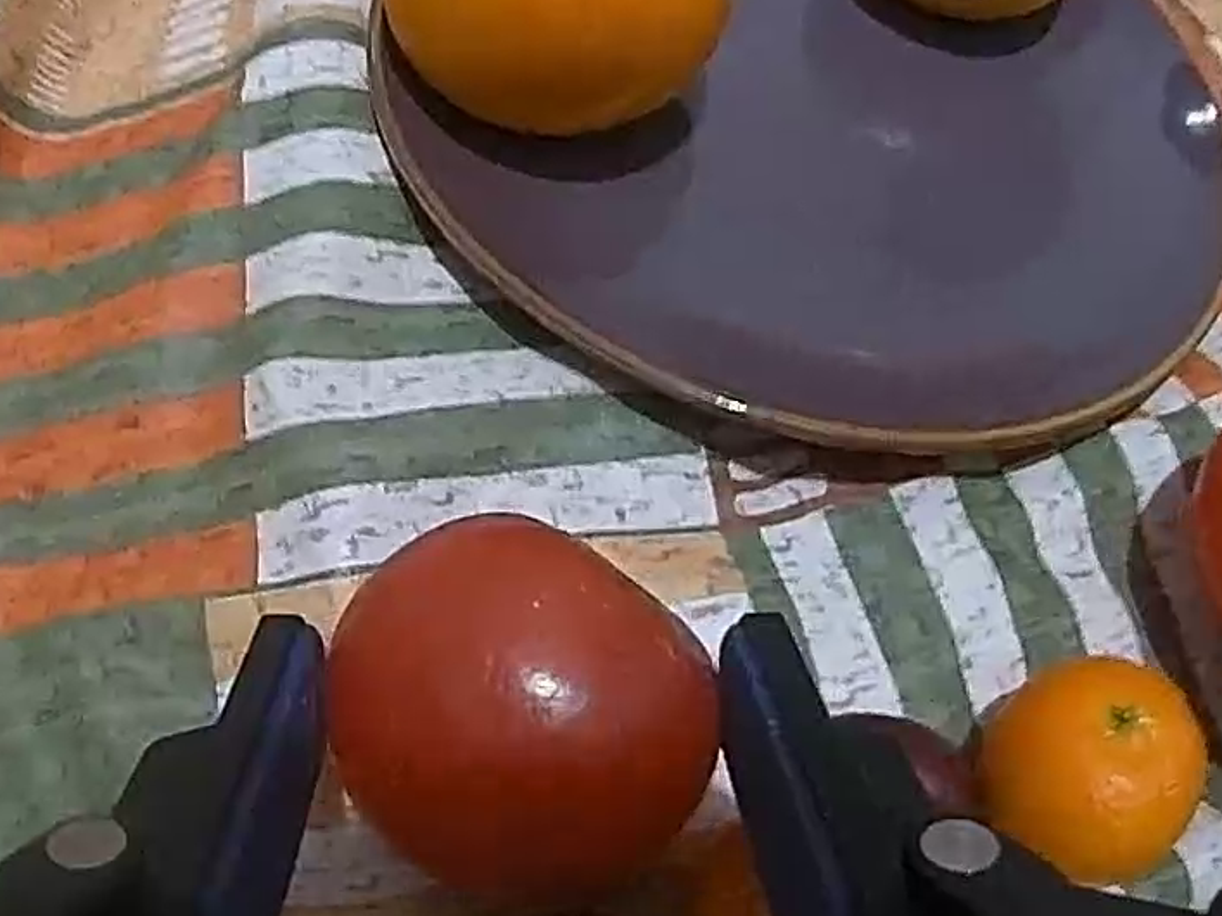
From what you can see on screen, is the dark purple plate at (894, 227) up or down from the red tomato at (521, 711)?
up

Which horizontal direction in the frame leads the dark purple plate at (894, 227) to the red tomato at (521, 711)?
left

Which way, closer to the camera or farther from it, must the dark purple plate at (894, 227) be carried to arrive at the red tomato at (521, 711)?
closer

Is the red tomato at (521, 711) narrow enough for the fingers, given they open to 3 cm?
no

